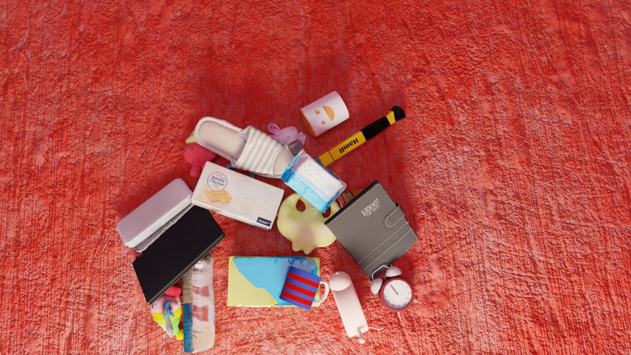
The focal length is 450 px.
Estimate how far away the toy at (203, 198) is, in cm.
116.4
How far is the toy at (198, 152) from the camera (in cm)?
118.5
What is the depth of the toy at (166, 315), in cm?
108.9
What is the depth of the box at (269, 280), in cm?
108.7
